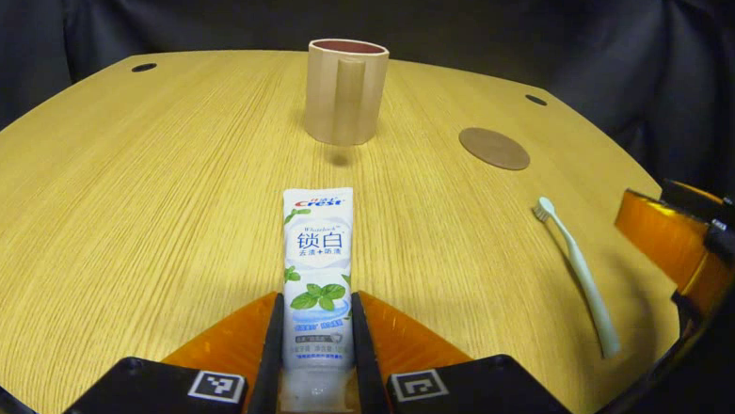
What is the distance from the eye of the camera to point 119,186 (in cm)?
17.0

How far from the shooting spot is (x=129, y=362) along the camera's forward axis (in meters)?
0.057

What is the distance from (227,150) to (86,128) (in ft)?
0.656

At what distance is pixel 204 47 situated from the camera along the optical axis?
485 mm

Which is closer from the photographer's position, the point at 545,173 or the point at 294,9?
the point at 545,173

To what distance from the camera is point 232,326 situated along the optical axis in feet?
0.350

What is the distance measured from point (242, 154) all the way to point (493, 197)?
0.216 meters

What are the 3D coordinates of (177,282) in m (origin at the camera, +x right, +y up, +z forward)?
(-0.099, -0.050, 0.133)

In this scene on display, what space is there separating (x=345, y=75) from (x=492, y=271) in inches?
7.51

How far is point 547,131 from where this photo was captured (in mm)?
392

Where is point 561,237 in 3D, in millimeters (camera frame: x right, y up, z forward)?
(166, -34, 216)

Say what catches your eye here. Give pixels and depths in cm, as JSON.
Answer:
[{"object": "white printed toothpaste tube", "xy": [316, 274], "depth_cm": 13.2}, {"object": "tabletop", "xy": [125, 208], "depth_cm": 15.9}, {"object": "tan cup", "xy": [344, 90], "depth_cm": 21.7}]

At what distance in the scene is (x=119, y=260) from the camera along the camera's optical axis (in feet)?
0.428

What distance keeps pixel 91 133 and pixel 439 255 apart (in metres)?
0.360

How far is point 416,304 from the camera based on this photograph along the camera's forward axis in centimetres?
15.6

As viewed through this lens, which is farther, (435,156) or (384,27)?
(384,27)

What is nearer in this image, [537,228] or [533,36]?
[537,228]

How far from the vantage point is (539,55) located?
1.783ft
